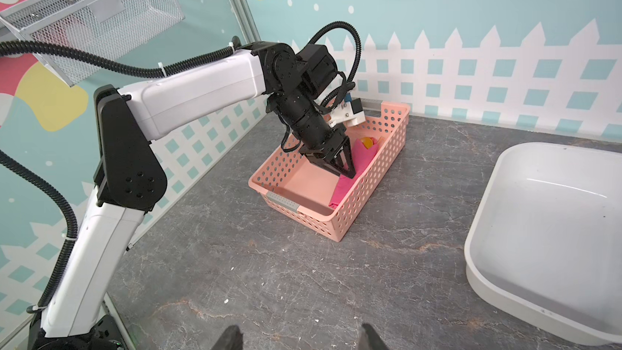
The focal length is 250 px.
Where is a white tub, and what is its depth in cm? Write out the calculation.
Pixel: (567, 237)
Edge pixels: (563, 145), (563, 338)
Apparent size = 338 − 145 = 193 px
Physical size ≈ 24.5 cm
Depth = focal length × physical size / apparent size = 250 × 24.5 / 193 = 31.7 cm
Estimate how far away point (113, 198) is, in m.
0.305
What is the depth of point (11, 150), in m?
0.483
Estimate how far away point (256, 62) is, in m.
0.357
